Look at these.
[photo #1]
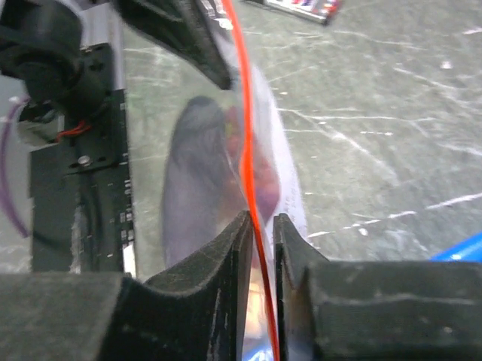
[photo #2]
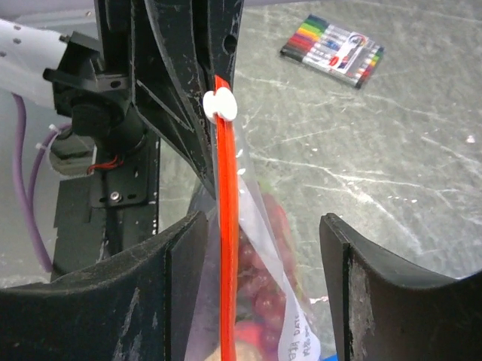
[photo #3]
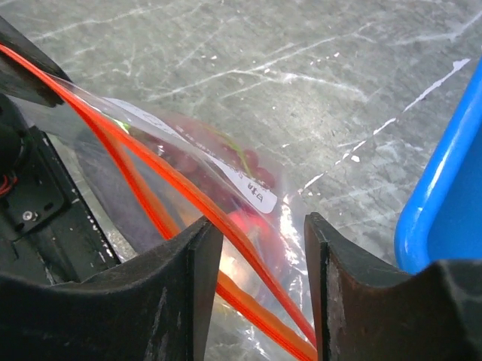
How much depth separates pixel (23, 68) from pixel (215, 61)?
26.7 centimeters.

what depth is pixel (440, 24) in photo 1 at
43.3 centimeters.

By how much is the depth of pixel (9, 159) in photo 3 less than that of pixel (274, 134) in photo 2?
8.8 centimeters.

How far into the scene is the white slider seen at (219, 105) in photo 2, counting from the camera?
15.4 centimeters.

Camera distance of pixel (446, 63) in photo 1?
40.9 centimeters.

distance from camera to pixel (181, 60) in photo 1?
47.5 centimeters.

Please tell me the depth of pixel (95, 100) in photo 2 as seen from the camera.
34.6 centimeters.

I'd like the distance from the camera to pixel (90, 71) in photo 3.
42.2 centimeters.

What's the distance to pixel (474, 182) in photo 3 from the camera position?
29.8 centimeters.

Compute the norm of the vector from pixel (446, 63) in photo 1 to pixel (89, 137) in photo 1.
48.0 centimeters.

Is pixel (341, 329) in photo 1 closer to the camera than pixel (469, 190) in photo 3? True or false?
True.

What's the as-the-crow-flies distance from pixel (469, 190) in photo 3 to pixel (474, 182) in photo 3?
1.0 centimeters.

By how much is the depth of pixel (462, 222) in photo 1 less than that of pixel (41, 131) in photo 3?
6.8 centimeters.

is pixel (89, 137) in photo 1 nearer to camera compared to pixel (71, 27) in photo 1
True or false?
False.

